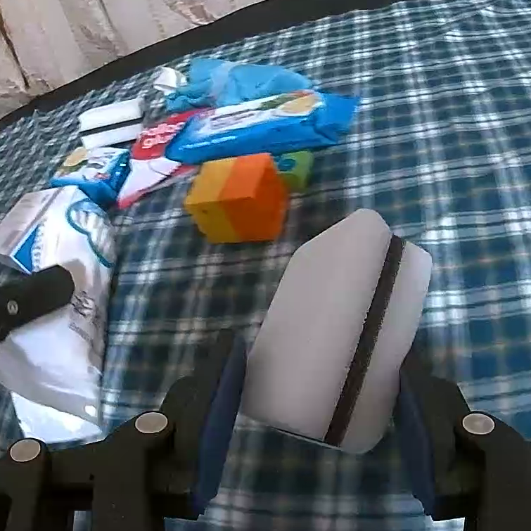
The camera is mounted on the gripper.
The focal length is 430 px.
Prompt: Check whether the yellow-orange block located at (238, 197) measures more than 11 cm from side to side. Answer in JSON.
Response: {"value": false}

Prompt: What's the camera depth reading for the yellow-orange block located at (238, 197) (cm)? Answer in JSON.
Response: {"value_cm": 19.6}

Prompt: Using depth, how far is the yellow-orange block located at (238, 197) from the blue cloth located at (219, 82) (cm)? Answer in JSON.
Response: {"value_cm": 12.1}

Prompt: what is distance of the blue cloth located at (219, 82) to the camera
Measure in cm. Answer in JSON.
Response: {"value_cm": 27.8}

